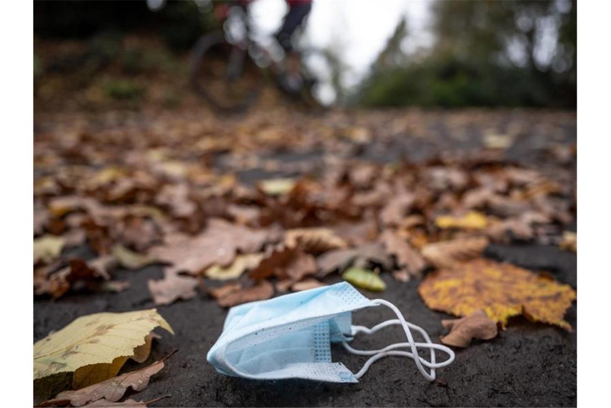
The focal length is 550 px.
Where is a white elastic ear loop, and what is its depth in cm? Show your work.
Location: (396, 345)
Opposite edges: (352, 331), (453, 360)
Size in the image = √((453 − 352)² + (360 − 331)²) = 105 px
True size ≈ 7.3 cm
Depth = focal length × true size ÷ size in the image = 550 × 7.3 ÷ 105 = 38.2 cm
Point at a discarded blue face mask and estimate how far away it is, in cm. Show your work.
Location: (310, 337)
Opposite edges: (216, 341), (451, 350)
Size in the image = √((451 − 216)² + (350 − 341)²) = 235 px
True size ≈ 16.1 cm
Depth = focal length × true size ÷ size in the image = 550 × 16.1 ÷ 235 = 37.7 cm
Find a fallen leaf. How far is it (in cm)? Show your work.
Location: (497, 293)
Opposite edges: (420, 284), (572, 301)
Size in the image = √((572 − 420)² + (301 − 284)²) = 153 px
True size ≈ 13.1 cm
Depth = focal length × true size ÷ size in the image = 550 × 13.1 ÷ 153 = 47.1 cm
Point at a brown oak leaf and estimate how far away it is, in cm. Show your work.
Location: (210, 246)
Opposite edges: (150, 255), (276, 233)
Size in the image = √((276 − 150)² + (255 − 233)²) = 128 px
True size ≈ 13.8 cm
Depth = focal length × true size ÷ size in the image = 550 × 13.8 ÷ 128 = 59.3 cm
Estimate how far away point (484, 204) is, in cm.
70.6
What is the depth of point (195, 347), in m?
0.423
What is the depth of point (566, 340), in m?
0.417
